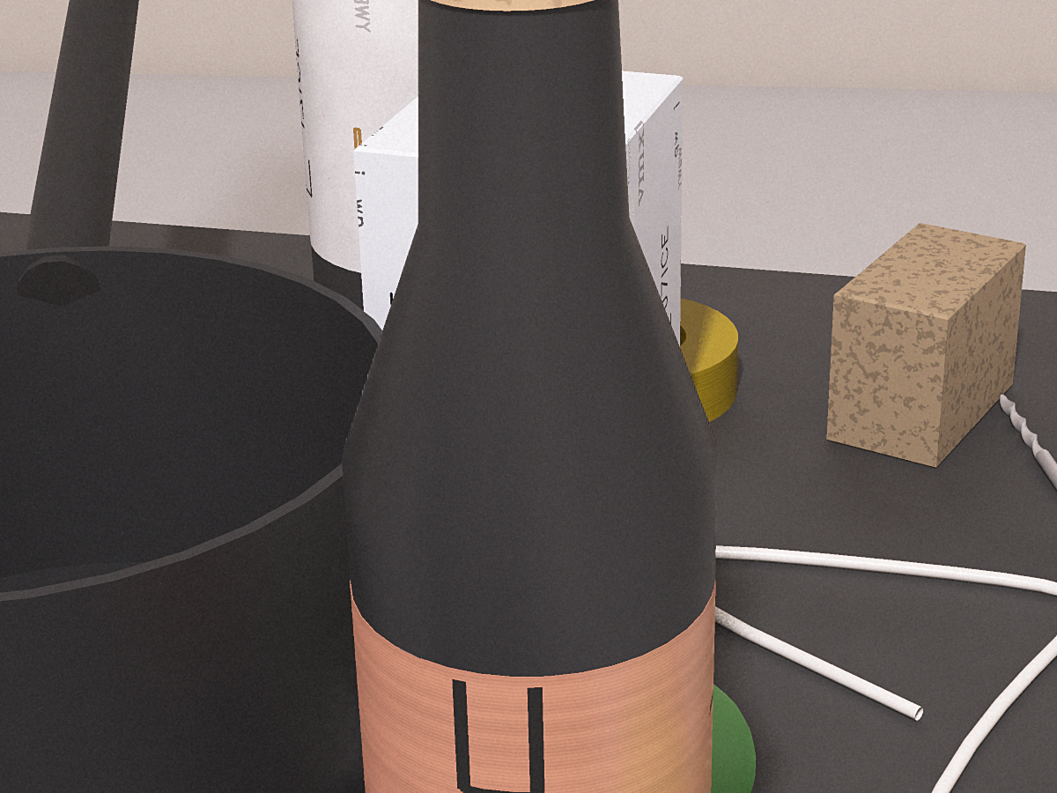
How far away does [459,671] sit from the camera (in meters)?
0.309

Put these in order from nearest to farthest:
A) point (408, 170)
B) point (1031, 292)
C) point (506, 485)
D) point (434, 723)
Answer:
1. point (506, 485)
2. point (434, 723)
3. point (408, 170)
4. point (1031, 292)

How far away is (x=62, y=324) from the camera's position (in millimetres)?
522

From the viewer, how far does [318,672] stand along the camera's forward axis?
1.362 ft

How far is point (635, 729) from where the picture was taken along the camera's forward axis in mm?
316

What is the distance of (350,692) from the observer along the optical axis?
42.9 centimetres

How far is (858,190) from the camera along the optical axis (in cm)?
285.3

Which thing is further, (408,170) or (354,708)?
(408,170)

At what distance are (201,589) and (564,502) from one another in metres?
0.112

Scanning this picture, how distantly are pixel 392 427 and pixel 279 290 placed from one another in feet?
0.660

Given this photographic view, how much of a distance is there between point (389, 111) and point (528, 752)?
1.080ft

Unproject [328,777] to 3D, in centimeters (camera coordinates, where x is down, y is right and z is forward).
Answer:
(8.1, -4.2, 42.9)

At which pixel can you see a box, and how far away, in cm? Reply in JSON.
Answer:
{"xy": [924, 343], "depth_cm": 58.1}

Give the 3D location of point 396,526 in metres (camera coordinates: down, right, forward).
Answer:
(0.020, -0.020, 0.303)

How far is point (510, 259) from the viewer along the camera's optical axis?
0.954ft

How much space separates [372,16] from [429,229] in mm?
312

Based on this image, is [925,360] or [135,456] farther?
[925,360]

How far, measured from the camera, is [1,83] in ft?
11.096
